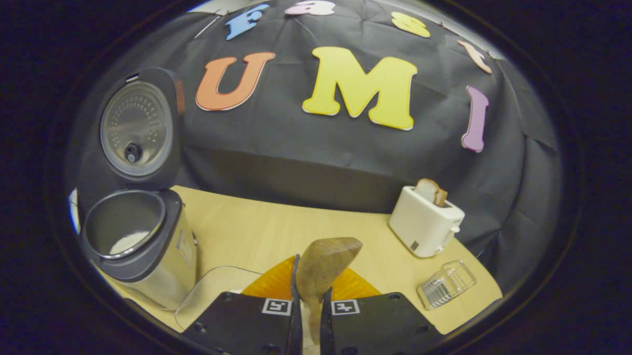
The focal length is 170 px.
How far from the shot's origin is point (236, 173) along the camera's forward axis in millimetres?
583

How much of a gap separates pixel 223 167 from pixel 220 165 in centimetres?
1.5

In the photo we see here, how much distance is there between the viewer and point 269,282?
0.087 metres

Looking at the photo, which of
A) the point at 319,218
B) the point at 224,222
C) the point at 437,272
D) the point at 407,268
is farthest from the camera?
the point at 319,218

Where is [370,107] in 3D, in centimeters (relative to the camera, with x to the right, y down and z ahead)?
(17.1, -25.7, 48.3)

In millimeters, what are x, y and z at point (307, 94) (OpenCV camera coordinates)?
(-24, -305, 492)

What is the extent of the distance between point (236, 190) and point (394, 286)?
62.3cm

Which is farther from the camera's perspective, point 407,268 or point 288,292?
point 407,268

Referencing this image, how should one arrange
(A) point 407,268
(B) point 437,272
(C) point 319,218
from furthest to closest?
(C) point 319,218 > (A) point 407,268 > (B) point 437,272

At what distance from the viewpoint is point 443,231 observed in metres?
0.322

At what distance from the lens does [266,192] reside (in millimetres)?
604

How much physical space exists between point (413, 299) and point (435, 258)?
0.203 metres

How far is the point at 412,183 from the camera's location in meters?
0.541

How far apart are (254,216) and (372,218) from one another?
390 mm

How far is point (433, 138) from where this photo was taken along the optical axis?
47.9cm

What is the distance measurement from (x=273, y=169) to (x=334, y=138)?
233 mm

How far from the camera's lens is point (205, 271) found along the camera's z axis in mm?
225

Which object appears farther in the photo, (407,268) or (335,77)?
(335,77)

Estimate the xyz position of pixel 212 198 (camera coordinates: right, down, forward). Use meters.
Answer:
(-0.360, 0.072, 0.511)

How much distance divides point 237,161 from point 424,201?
2.015ft

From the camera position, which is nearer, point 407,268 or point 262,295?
point 262,295

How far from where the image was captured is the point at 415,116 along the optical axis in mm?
468

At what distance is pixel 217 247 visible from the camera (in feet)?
0.980
